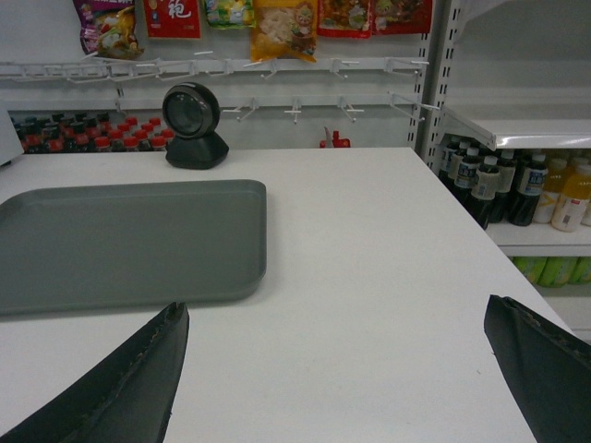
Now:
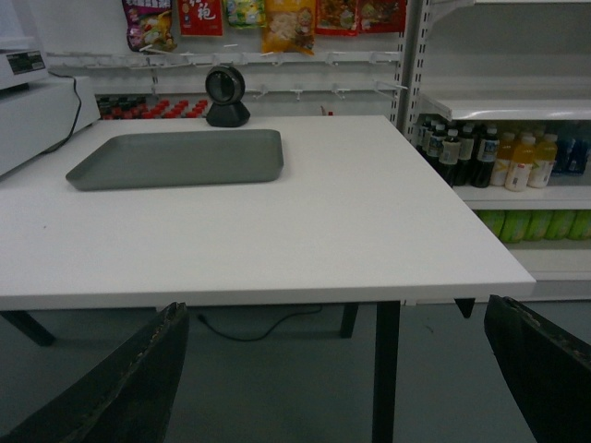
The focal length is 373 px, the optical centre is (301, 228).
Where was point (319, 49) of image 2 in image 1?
[322, 54]
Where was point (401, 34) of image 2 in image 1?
[424, 36]
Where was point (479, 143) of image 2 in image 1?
[522, 172]
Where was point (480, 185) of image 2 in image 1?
[520, 223]
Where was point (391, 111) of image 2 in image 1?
[410, 129]
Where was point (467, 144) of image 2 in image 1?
[507, 173]
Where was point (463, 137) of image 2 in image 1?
[501, 164]
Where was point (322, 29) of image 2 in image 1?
[326, 29]
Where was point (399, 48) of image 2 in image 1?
[421, 53]
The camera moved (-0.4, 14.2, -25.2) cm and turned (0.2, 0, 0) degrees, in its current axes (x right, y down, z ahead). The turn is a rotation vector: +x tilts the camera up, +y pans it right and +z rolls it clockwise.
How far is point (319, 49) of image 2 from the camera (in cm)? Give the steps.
Same point in image 1: (322, 54)
Lens distortion: small
With the camera's turn undone = (322, 54) rotated by (-0.2, 0, 0) degrees = (322, 56)
Parallax in y = 56 - 49 = 7 px, too small to triangulate
Depth ≈ 129.2 cm
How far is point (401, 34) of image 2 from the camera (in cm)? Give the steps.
Same point in image 1: (424, 36)
Lens distortion: small
With the camera's turn undone = (424, 36) rotated by (-0.2, 0, 0) degrees = (424, 38)
Parallax in x = 424 - 401 = 23 px
Pixels from centre = 424 - 301 = 123 px
Depth = (focal length * move right - pixels from centre * move ahead) / parallax = (373 * (-0.4) - 123 * (-25.2)) / 23 = (-149.2 - (-3099.6)) / 23 = 2950.4 / 23 = 128.3 cm
